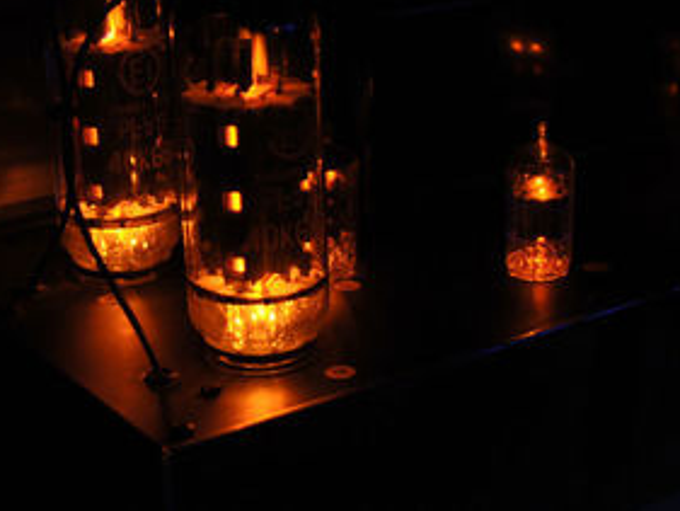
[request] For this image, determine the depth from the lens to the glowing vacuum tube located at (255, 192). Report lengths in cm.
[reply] Roughly 58.2 cm from the viewpoint.
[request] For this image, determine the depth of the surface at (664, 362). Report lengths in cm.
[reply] Roughly 64.2 cm from the viewpoint.
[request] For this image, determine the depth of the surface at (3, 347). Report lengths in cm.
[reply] Roughly 60.3 cm from the viewpoint.
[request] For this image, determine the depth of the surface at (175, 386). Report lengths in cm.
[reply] Roughly 56.5 cm from the viewpoint.
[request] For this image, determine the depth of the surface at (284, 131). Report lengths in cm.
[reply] Roughly 58.1 cm from the viewpoint.
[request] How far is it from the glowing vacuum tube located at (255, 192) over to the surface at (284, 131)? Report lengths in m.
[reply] About 0.019 m apart.
